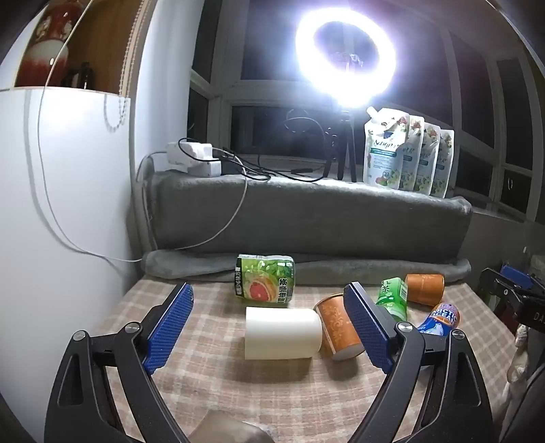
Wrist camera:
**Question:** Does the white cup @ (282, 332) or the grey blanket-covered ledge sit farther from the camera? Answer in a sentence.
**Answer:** Between the white cup @ (282, 332) and the grey blanket-covered ledge, the object deeper in the scene is the grey blanket-covered ledge.

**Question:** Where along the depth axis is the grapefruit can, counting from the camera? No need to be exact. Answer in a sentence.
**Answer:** The grapefruit can lies at roughly 13 inches from the camera.

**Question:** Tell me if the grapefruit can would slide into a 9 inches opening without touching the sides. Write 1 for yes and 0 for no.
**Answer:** 1

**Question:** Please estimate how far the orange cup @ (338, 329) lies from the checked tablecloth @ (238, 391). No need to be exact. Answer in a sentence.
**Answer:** From the orange cup @ (338, 329) to the checked tablecloth it is 6 inches.

